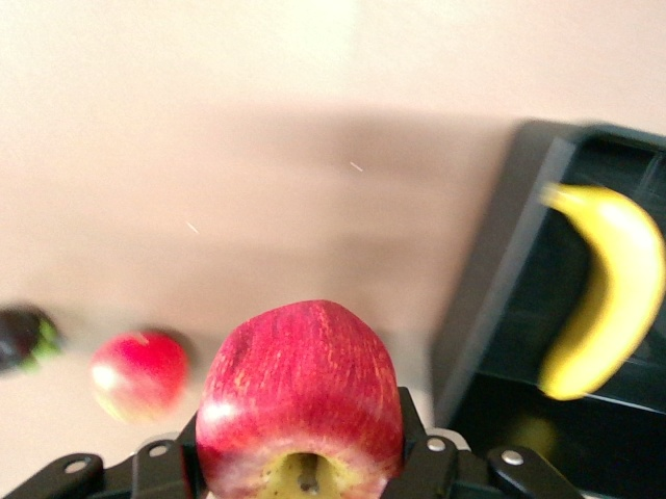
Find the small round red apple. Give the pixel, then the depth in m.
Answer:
(300, 409), 0.102 m

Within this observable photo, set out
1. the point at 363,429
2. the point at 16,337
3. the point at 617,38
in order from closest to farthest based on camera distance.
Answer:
the point at 363,429, the point at 617,38, the point at 16,337

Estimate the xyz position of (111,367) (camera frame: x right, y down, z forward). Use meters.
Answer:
(-0.187, 0.095, 0.334)

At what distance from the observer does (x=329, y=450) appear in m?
0.10

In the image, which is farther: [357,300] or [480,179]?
[357,300]

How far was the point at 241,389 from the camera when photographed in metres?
0.11

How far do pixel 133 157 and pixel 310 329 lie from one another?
0.27 m

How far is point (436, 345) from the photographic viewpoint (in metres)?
0.35

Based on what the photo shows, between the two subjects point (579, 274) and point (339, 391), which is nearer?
point (339, 391)

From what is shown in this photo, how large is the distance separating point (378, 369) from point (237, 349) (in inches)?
1.65

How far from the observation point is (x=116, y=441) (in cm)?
46.2

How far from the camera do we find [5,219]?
0.35 meters

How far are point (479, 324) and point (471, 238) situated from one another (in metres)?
0.10

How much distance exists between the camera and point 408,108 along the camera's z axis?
0.28 metres

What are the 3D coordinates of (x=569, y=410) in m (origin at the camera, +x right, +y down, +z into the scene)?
(0.205, 0.137, 0.351)

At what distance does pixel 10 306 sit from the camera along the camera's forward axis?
1.272 feet

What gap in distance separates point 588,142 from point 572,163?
0.02m

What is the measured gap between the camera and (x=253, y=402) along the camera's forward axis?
10.4 centimetres
